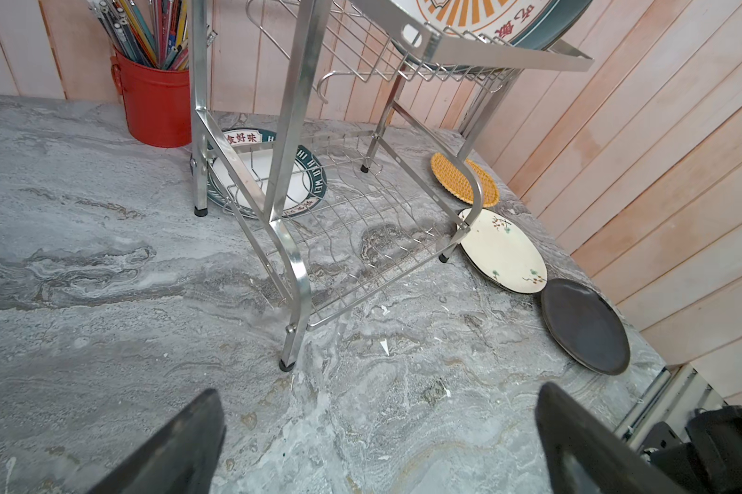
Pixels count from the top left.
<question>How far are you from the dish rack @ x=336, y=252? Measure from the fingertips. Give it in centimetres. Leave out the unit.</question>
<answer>38.4</answer>
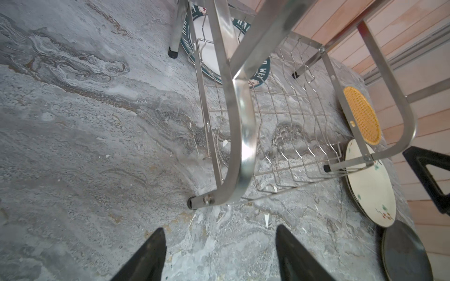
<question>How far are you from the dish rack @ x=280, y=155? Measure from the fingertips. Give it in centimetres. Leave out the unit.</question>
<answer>24.2</answer>
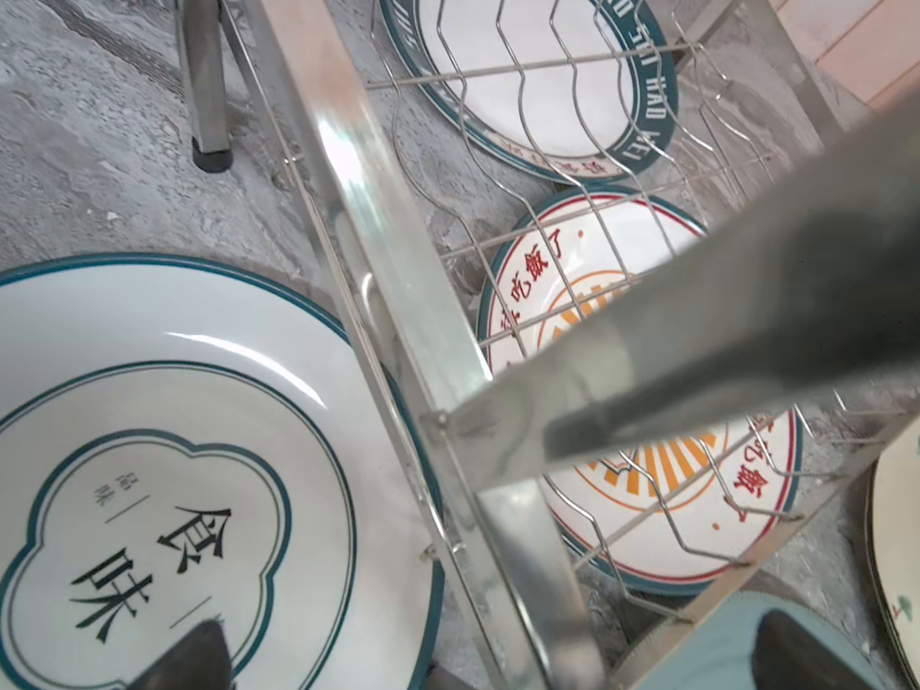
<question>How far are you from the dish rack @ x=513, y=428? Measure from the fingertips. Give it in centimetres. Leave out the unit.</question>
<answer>4.0</answer>
